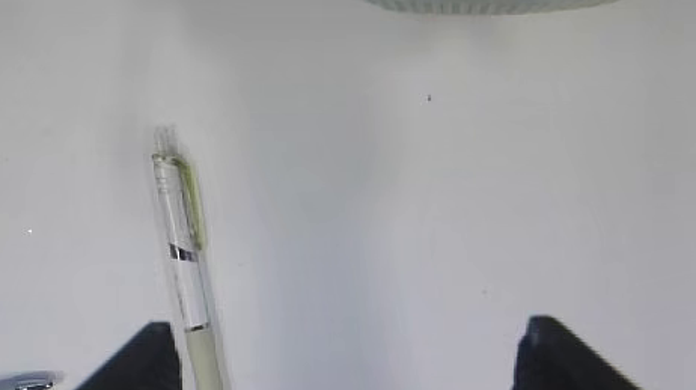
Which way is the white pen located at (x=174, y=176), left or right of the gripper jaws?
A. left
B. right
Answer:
A.
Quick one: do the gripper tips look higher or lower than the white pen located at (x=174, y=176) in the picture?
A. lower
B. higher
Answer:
A.
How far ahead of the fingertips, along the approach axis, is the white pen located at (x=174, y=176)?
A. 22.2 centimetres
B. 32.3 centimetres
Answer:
A.
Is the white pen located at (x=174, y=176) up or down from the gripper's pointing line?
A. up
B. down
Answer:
B.
